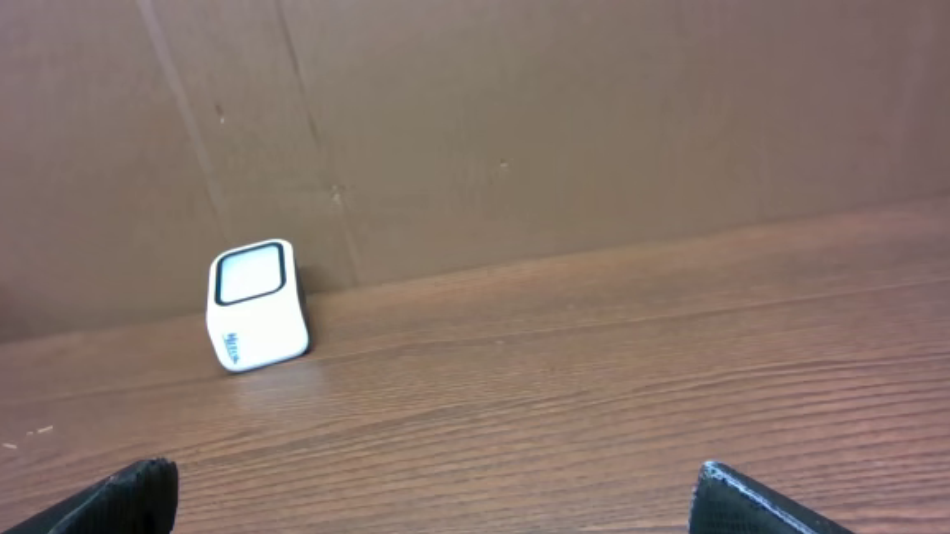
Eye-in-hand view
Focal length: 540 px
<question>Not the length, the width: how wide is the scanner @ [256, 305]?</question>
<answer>9.4 centimeters</answer>
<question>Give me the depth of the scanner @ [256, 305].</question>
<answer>51.7 centimeters</answer>
